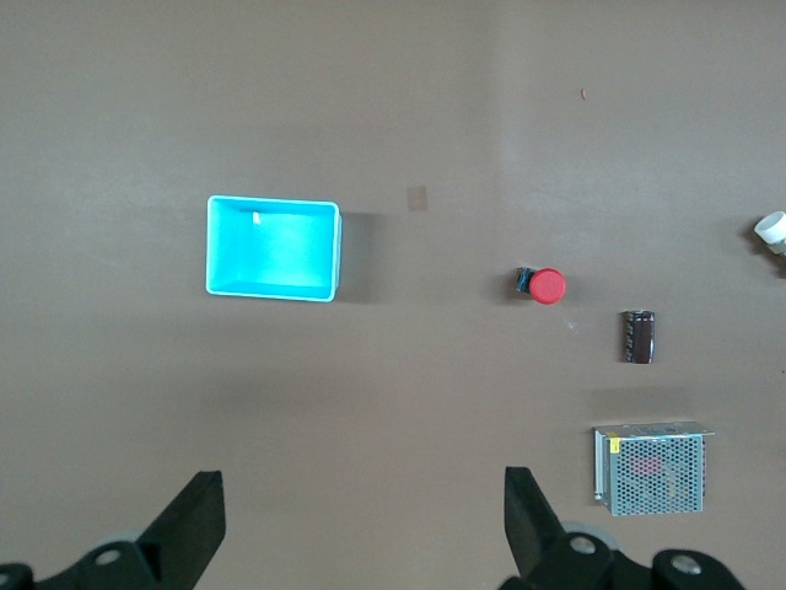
(1) Quick one: is the red button leftward of the tool tip?
Solution: Nope
